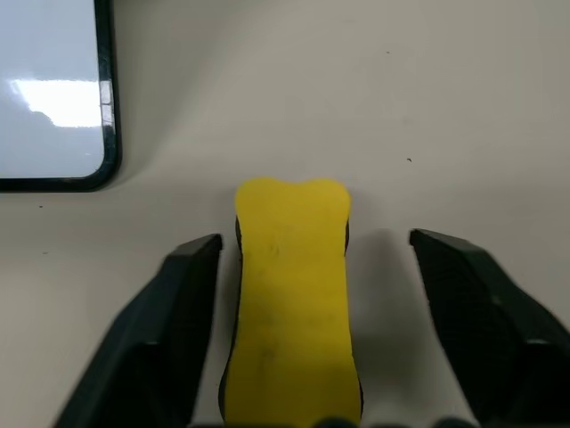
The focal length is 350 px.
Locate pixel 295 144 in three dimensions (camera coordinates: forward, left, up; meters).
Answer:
(0.120, -0.005, 0.023)

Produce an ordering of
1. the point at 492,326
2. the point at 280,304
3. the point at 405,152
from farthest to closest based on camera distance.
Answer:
the point at 405,152, the point at 280,304, the point at 492,326

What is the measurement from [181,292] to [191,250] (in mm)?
15

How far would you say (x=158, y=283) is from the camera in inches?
2.72

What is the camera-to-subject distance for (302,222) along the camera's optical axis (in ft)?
0.321

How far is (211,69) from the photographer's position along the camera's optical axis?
0.118 metres

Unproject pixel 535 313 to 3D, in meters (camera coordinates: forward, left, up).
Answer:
(0.064, -0.047, -0.018)

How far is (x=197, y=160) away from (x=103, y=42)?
0.043 metres

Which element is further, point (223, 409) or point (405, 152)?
point (405, 152)

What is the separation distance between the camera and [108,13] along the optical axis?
0.103 meters

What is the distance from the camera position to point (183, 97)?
115 millimetres

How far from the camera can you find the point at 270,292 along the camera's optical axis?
9.2 cm

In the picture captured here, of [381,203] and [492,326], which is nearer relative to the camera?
[492,326]

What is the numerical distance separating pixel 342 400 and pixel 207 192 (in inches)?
2.80

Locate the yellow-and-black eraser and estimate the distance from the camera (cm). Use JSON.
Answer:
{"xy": [291, 293], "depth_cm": 9.1}

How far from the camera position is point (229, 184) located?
0.115 meters

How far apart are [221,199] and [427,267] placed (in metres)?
0.065

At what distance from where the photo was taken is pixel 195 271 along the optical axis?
0.078m
